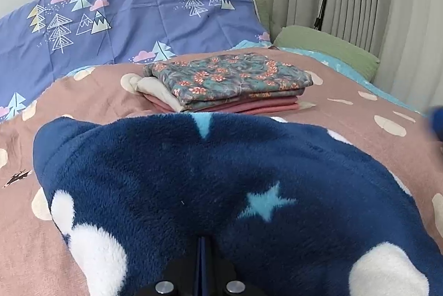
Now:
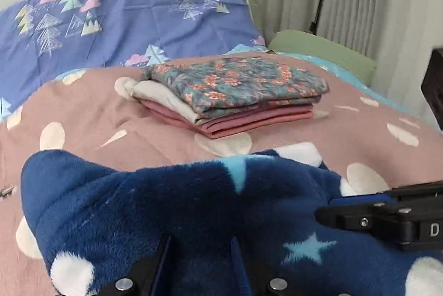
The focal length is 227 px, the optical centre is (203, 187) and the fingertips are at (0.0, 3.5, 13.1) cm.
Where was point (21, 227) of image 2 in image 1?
[36, 198]
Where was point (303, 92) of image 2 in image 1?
[283, 85]
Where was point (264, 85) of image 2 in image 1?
[246, 80]
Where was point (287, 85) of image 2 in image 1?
[269, 79]
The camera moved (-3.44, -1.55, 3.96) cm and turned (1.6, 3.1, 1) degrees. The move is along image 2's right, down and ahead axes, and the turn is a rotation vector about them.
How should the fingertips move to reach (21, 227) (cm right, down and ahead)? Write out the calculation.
Same point in image 1: (36, 198)
Lens distortion: too large to triangulate
Estimated depth: about 15.6 cm
Right of the camera: about -16.8 cm
Down from the camera: about 3.7 cm
Offset = (right, down, depth) - fingertips = (-16.8, 3.7, 15.6) - (0.0, 3.5, 13.1) = (-16.8, 0.2, 2.5) cm
Between the fingers? no
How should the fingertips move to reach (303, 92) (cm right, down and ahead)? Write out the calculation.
Same point in image 1: (283, 85)
Lens distortion: too large to triangulate
Estimated depth: about 26.1 cm
Right of the camera: about 13.2 cm
Down from the camera: about -12.5 cm
Offset = (right, down, depth) - fingertips = (13.2, -12.5, 26.1) - (0.0, 3.5, 13.1) = (13.2, -16.0, 13.0) cm
Between the fingers? no
